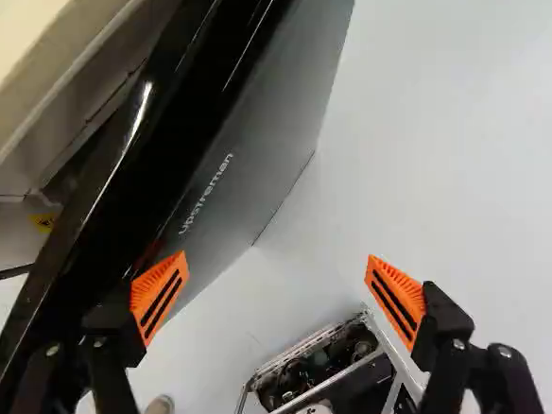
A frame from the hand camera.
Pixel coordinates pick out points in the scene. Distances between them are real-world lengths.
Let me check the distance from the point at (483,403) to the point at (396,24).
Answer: 1149 millimeters.
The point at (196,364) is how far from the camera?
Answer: 957 millimeters.
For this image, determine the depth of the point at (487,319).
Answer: 820 millimeters.
